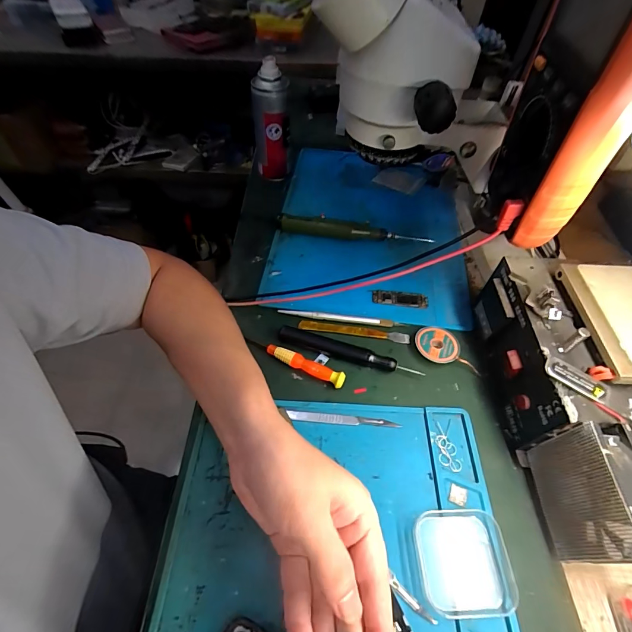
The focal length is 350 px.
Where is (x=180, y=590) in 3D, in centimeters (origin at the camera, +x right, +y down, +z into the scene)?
(-9.6, 19.3, 24.6)

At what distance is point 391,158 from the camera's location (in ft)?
1.221

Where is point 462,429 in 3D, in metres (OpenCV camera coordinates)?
(0.136, 0.105, 0.324)

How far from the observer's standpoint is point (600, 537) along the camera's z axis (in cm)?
23.5

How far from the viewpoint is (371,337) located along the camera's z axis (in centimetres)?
38.3

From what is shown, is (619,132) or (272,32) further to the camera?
(272,32)

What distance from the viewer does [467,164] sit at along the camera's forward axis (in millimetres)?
379

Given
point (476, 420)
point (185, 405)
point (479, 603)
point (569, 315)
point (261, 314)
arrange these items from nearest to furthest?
1. point (479, 603)
2. point (569, 315)
3. point (476, 420)
4. point (261, 314)
5. point (185, 405)

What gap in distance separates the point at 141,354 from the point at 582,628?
123.7 cm

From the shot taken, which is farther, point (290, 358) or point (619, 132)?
point (290, 358)

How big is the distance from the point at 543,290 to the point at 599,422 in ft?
0.343

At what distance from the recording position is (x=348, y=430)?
1.048 ft

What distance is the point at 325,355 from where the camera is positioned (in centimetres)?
36.9

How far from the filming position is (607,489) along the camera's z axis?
224 mm

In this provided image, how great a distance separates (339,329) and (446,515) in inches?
7.64

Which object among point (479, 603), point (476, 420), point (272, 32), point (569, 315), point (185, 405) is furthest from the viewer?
point (185, 405)

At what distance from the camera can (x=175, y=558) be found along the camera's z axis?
259 millimetres

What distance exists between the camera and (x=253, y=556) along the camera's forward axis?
10.28 inches

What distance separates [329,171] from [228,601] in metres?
0.557

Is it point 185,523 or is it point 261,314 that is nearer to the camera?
point 185,523

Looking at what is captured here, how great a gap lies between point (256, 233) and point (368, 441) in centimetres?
30.4

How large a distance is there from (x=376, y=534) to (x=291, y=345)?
0.640 feet

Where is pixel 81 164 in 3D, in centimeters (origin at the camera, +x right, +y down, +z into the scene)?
(-68.2, -44.0, 101.6)
